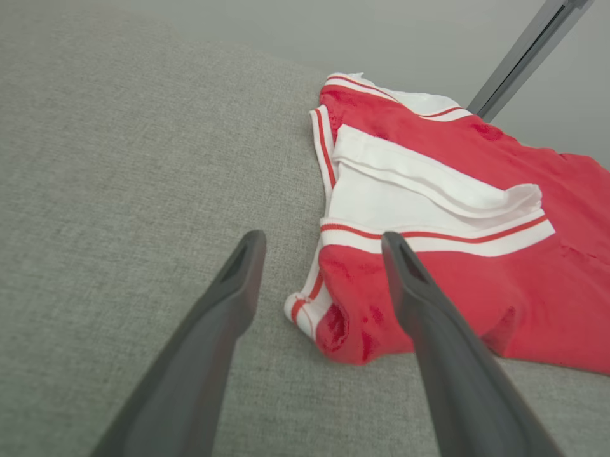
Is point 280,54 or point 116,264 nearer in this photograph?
point 116,264

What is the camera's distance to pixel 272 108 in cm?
23.0

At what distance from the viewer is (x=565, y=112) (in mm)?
552

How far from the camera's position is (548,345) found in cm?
15.0

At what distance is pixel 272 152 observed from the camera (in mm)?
198

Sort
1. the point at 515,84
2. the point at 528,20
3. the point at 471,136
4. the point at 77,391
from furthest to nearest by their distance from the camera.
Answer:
the point at 515,84
the point at 528,20
the point at 471,136
the point at 77,391

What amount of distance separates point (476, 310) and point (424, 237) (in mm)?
46

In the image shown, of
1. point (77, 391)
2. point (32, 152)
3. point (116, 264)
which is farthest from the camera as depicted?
point (32, 152)

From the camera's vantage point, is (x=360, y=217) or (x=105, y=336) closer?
(x=105, y=336)

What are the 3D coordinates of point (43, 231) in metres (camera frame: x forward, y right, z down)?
(0.138, -0.111, 0.001)

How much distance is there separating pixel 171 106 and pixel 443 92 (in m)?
0.55

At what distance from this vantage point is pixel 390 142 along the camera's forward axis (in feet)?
0.67

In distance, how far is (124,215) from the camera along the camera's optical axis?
15.0 cm

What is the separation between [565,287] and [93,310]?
243 mm

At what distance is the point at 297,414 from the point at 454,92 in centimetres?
63.5

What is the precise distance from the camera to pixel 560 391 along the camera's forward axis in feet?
0.47

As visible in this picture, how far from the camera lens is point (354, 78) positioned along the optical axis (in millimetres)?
271

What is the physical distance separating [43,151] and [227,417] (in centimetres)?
15.7

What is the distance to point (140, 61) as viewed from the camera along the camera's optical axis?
0.761 feet

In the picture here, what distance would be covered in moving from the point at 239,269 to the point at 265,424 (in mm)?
65

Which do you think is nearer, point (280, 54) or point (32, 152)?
point (32, 152)

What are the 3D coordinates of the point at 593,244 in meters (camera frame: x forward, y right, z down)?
(0.215, 0.222, 0.012)

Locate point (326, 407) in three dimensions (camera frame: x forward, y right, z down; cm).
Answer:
(12.1, 0.8, 6.9)
